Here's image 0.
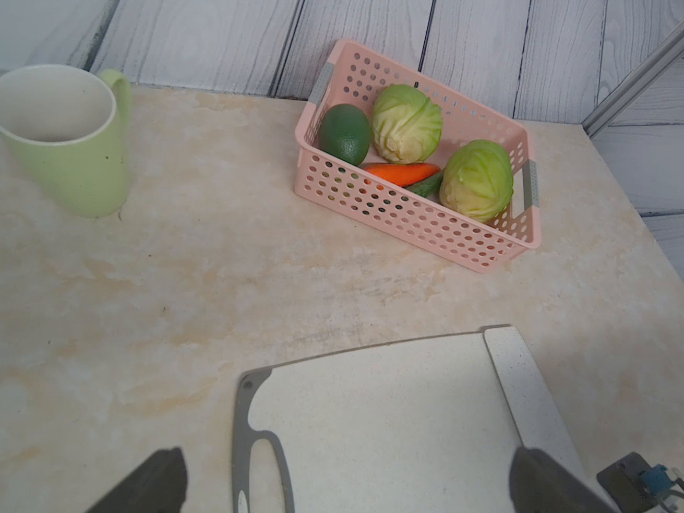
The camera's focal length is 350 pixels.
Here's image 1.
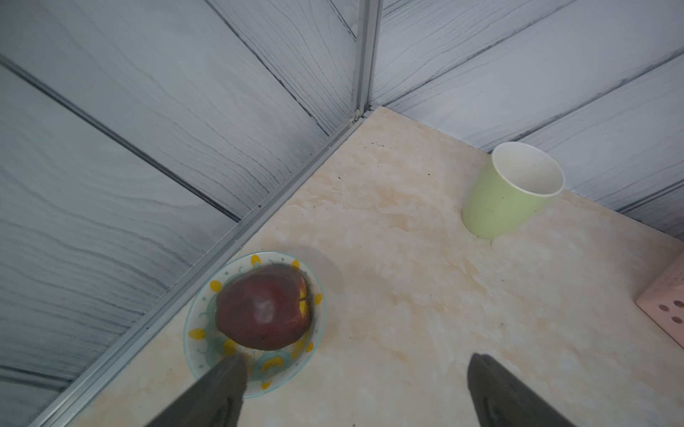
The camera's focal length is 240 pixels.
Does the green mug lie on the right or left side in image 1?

right

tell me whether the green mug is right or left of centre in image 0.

left

